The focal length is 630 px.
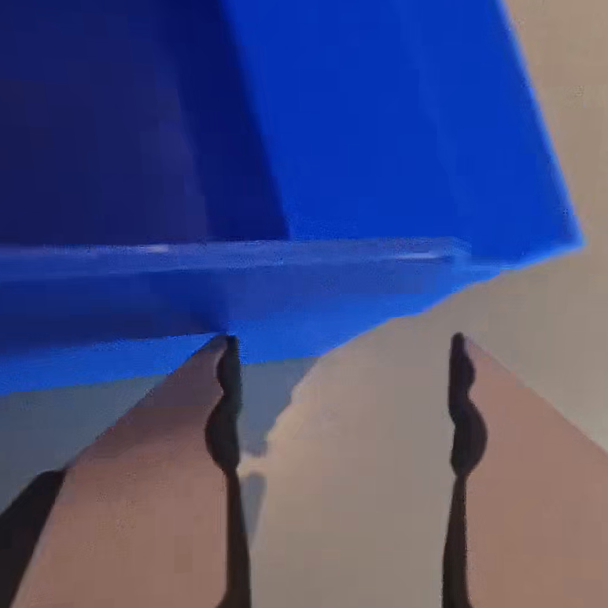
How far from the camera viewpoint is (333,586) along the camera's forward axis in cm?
18.8

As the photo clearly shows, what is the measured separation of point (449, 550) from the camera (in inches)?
2.99

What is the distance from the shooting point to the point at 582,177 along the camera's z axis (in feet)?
1.077

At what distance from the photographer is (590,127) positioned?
347mm

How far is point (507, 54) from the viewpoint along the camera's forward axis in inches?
6.32

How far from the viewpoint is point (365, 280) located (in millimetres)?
139
